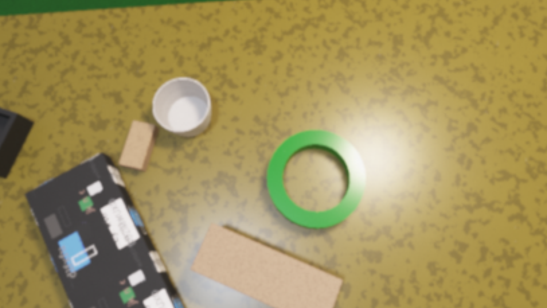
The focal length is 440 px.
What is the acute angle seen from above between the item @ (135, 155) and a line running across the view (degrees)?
78°
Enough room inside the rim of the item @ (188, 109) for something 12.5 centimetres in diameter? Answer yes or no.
no
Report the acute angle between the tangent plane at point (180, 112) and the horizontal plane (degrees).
0°
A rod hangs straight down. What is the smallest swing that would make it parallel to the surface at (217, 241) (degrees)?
90°
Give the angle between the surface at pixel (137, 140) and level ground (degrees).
0°
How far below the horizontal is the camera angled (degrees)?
77°
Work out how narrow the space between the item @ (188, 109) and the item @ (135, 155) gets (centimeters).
1.0 centimetres
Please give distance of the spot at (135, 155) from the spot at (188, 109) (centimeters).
8.3 centimetres
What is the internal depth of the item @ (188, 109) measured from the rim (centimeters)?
4.3 centimetres
